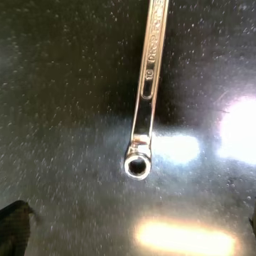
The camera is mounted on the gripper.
Prompt: Is it an upward or downward move in the gripper's image to point at the wrench at (150, 78)?
Response: Up.

Prompt: Still short of the wrench at (150, 78) after the jaws advance 0.03 metres straight ahead? (yes/no)
Response: Yes.

